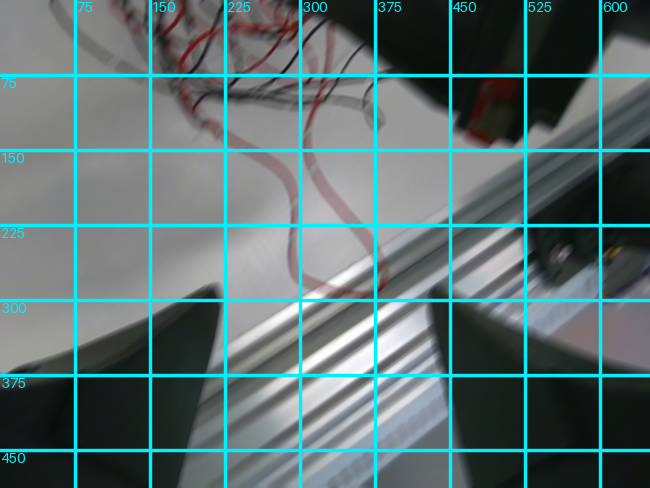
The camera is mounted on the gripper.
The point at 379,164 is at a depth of 10 in.
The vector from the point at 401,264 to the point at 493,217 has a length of 4 in.
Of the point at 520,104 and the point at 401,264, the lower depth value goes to the point at 520,104.
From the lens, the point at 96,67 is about 8 in away.
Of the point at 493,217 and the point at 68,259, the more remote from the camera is the point at 493,217.
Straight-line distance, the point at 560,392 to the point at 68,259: 9 in.
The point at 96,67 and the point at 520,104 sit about 8 in from each other.
